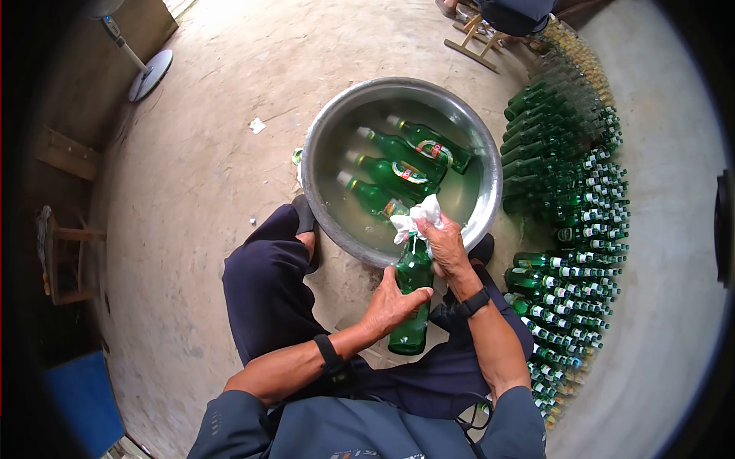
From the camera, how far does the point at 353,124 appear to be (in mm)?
536

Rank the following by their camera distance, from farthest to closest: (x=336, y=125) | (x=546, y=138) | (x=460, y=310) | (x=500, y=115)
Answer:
(x=500, y=115) → (x=546, y=138) → (x=336, y=125) → (x=460, y=310)

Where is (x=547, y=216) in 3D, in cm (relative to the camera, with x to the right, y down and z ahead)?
(80.3, -6.5, 88.1)

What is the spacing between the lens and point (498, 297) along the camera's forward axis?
1.707 feet

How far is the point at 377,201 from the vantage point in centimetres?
54.0

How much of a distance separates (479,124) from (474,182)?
0.154 m

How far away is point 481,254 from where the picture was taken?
2.564 feet

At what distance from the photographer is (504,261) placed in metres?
0.846

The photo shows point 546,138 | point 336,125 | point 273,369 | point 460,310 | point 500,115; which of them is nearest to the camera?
point 273,369

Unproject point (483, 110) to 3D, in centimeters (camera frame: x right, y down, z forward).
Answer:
(49.3, -55.0, 89.2)

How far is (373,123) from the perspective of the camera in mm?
556

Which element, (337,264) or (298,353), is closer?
(298,353)

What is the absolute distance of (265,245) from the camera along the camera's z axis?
32.2 centimetres

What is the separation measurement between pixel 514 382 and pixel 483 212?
0.379 metres

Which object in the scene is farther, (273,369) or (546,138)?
(546,138)

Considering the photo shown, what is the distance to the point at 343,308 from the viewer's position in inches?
29.52

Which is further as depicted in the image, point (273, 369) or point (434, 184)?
point (434, 184)

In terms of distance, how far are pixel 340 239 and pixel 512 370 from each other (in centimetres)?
39.9

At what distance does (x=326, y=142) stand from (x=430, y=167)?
0.255m

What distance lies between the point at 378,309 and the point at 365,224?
22.2 centimetres

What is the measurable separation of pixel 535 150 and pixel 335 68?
33.29 inches

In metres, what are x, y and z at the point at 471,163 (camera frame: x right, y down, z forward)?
(0.250, -0.172, 0.556)

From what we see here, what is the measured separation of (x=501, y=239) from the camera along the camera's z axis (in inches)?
33.16
